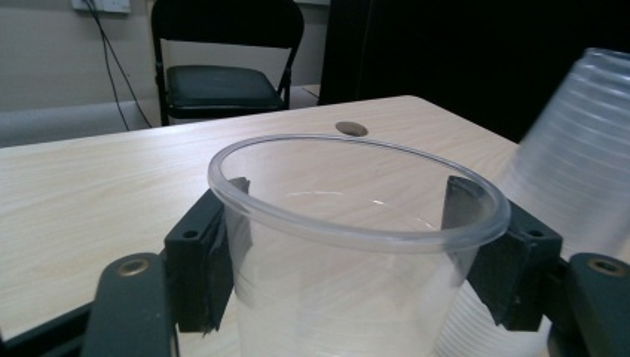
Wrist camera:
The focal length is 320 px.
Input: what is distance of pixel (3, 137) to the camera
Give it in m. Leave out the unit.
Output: 1.034
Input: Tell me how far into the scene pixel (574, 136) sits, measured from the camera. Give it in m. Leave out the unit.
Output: 0.132
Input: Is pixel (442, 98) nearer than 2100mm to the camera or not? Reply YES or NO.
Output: YES
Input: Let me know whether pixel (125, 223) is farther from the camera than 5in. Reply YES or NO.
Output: YES
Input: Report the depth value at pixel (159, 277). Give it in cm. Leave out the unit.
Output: 6.2
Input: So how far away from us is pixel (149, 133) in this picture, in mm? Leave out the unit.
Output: 378
